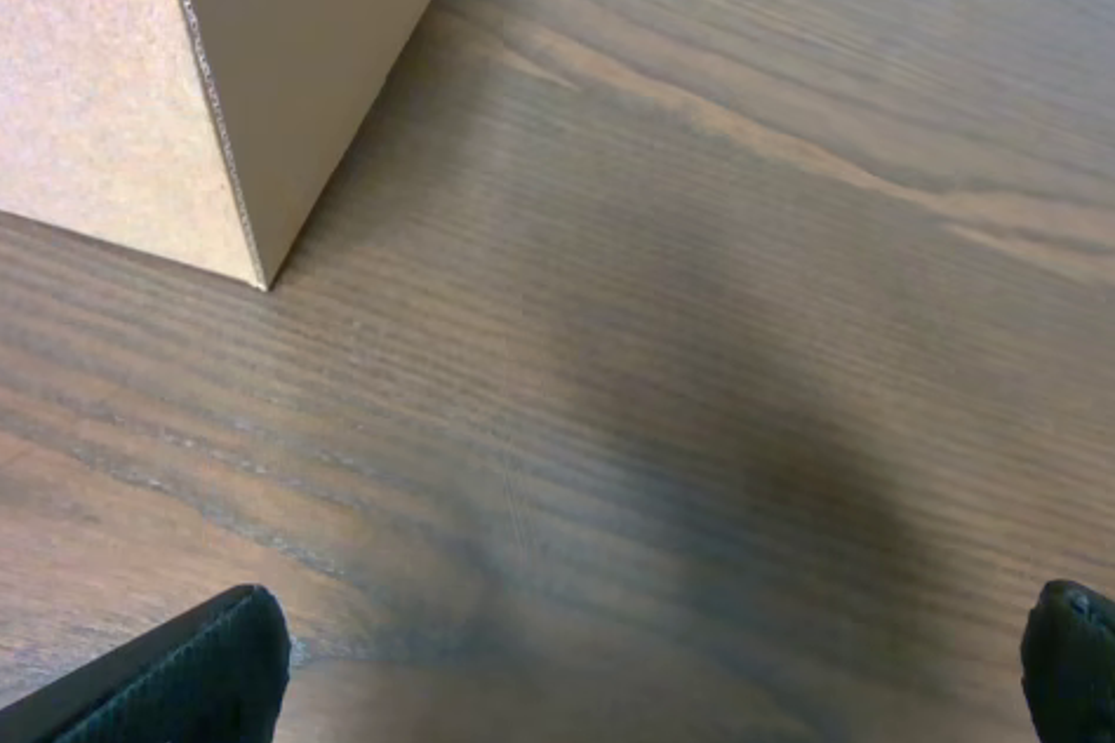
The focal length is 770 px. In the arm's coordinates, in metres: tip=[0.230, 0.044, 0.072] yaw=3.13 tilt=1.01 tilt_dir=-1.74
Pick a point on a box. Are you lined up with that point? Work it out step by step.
Box: at (144, 78)
Spot straight below the gripper: (550, 728)
Gap right in the picture ≈ -0.093 m
Gap up in the picture ≈ 0.098 m
Picture right, in the arm's axes = (cos(yaw), sin(yaw)) = (cos(3.13), sin(3.13)) = (-1.000, 0.012)
Picture up, in the arm's axes = (-sin(yaw), cos(yaw)) = (-0.012, -1.000)
Move = gap right × picture right + gap up × picture up = -0.093 × (-1.000, 0.012) + 0.098 × (-0.012, -1.000) = (0.092, -0.099) m
New position = tip + move = (0.230, 0.044) + (0.092, -0.099) = (0.322, -0.055) m
Distance to move = √(0.092² + (-0.099)²) = 0.135 m
Lined up (within 0.02 m)? 0.135 ≥ 0.02, so no
